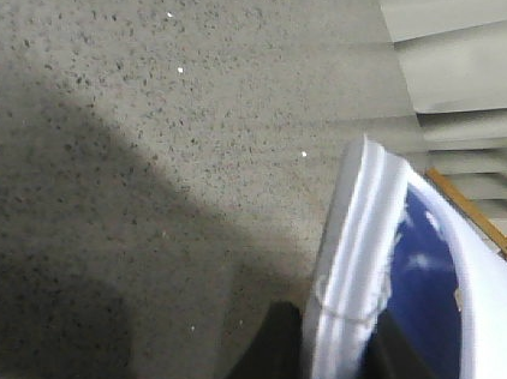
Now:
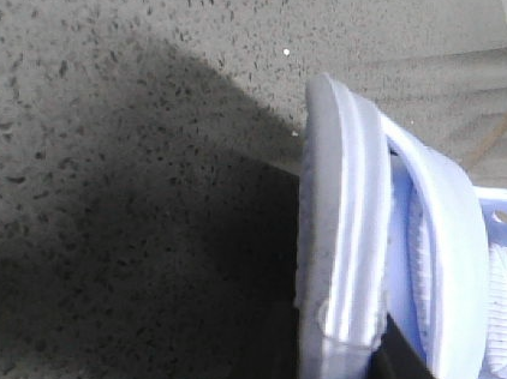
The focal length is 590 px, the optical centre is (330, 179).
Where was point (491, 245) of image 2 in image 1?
hidden
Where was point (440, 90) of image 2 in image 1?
[334, 133]
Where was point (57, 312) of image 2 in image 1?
out of view
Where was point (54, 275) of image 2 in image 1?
out of view
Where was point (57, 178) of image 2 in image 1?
out of view
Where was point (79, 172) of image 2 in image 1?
out of view
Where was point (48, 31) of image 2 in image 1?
out of view
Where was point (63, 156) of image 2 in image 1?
out of view
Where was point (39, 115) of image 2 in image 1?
out of view
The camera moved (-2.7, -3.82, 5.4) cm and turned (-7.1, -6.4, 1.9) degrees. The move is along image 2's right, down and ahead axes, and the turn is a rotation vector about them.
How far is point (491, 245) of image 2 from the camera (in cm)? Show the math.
In image 1: hidden, so can't triangulate
Depth ~ 24.8 cm
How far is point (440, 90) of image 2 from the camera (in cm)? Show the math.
In image 1: (334, 133)
Lens distortion: small
Corrected for the turn = (334, 133) rotated by (7.1, 6.4, -1.9) degrees = (398, 56)
Parallax in x = 398 - 440 = -42 px
Pixels from centre = 398 - 330 = 68 px
Depth = (focal length * move right - pixels from centre * move ahead) / parallax = (590 * (-2.7) - 68 * 5.4) / (-42) = (-1593 - 367.2) / (-42) = -1960.2 / (-42) = 46.7 cm
